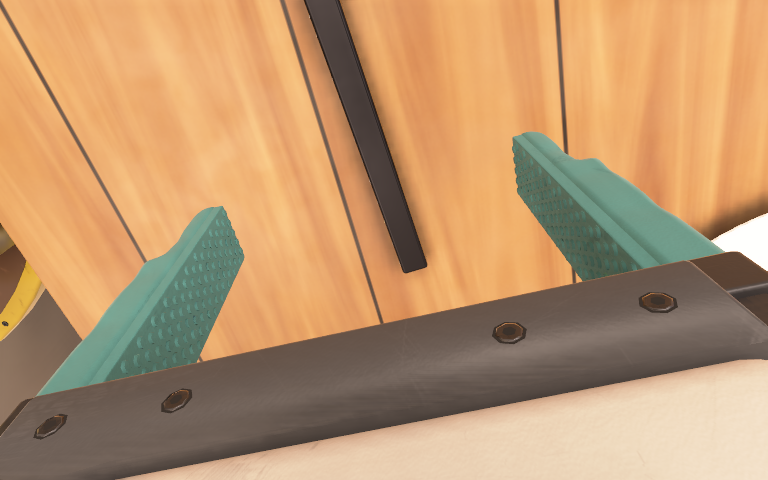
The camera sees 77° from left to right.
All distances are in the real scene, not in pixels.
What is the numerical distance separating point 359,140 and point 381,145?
0.039ft

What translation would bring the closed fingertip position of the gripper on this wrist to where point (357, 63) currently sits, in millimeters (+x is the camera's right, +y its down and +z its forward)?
(-8, -71, 51)

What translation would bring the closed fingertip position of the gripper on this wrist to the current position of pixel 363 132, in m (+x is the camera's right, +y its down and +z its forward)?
(-0.006, -0.041, 0.067)

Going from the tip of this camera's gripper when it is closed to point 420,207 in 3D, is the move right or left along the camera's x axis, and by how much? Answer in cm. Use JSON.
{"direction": "right", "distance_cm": 2.7}

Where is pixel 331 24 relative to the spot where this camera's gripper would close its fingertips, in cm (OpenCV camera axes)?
(-2.0, -8.7, 4.2)

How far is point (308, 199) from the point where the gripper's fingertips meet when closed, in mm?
104

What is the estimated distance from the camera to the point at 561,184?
0.430 feet

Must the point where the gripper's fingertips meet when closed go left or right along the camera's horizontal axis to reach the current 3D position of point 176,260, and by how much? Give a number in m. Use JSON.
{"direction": "left", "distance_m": 0.059}

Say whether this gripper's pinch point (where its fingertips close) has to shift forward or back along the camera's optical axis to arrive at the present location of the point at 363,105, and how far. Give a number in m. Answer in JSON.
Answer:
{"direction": "forward", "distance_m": 0.060}

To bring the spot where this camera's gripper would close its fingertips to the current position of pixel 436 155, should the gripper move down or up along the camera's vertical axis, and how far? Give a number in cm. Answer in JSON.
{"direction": "up", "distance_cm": 3.2}

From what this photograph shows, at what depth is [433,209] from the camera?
28.7cm

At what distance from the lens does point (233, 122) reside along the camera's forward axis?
258 mm

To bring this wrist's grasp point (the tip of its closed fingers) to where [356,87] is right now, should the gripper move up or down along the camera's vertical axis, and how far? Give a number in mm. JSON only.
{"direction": "up", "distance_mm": 61}

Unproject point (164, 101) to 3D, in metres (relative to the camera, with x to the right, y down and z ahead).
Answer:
(-0.115, -0.073, 0.252)

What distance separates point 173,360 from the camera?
0.419 feet

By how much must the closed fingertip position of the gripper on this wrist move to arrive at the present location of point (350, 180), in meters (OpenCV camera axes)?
(-0.014, -0.019, 0.091)

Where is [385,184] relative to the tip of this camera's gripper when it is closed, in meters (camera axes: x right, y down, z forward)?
(0.006, -0.015, 0.081)

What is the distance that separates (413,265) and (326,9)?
0.484 feet

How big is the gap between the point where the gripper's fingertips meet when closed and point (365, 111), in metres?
0.08
